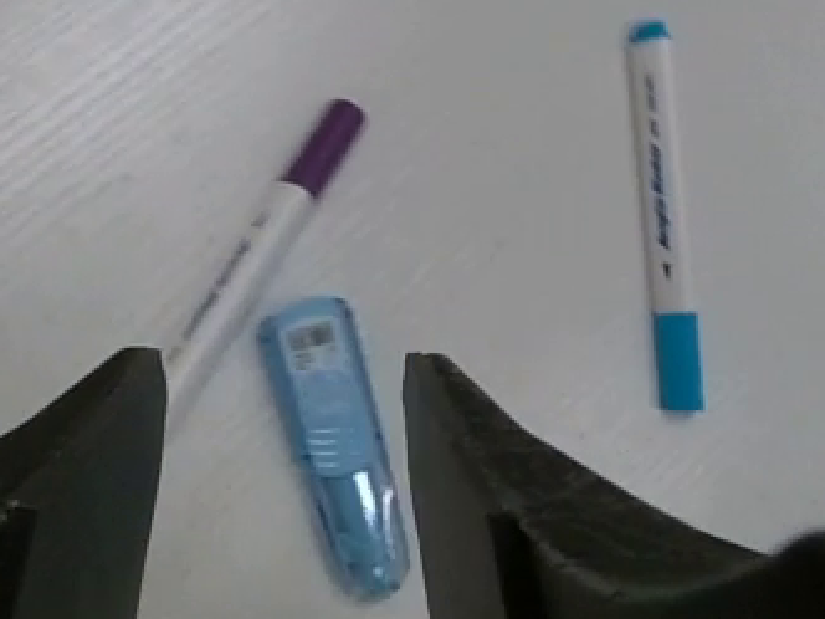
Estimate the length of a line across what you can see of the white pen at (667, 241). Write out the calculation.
Physical size: about 12.3 cm
Edge pixels: (647, 21), (683, 412)
Size in the image = sqrt((683 - 647)^2 + (412 - 21)^2) = 393 px
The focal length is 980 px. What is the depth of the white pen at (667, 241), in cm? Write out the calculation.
Distance = focal length * physical size / size in the image = 980 * 12.3 / 393 = 30.7 cm
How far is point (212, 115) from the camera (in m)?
0.281
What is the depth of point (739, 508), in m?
0.302
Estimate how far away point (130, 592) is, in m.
0.131
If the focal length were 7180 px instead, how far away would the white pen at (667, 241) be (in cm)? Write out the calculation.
Distance = focal length * physical size / size in the image = 7180 * 12.3 / 393 = 224.7 cm
